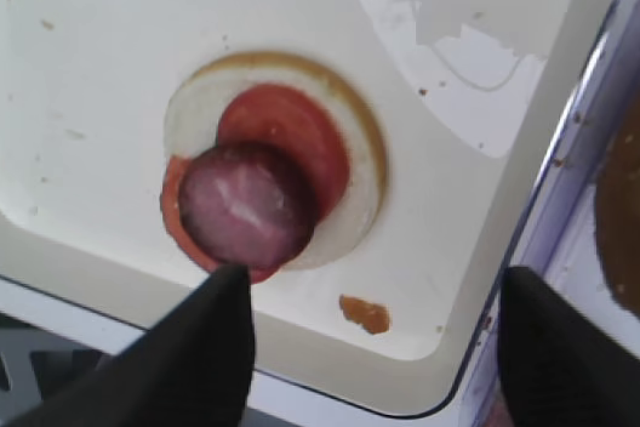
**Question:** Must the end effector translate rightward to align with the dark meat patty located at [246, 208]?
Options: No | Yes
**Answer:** No

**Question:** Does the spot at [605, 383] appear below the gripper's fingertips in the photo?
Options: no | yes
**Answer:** yes

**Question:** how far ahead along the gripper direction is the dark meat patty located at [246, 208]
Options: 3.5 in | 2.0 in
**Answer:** 3.5 in

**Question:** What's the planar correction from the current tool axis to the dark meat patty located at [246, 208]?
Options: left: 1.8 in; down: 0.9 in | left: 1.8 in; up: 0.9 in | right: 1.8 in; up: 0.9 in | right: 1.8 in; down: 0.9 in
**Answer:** left: 1.8 in; down: 0.9 in

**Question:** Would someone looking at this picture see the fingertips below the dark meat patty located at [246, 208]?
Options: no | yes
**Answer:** yes

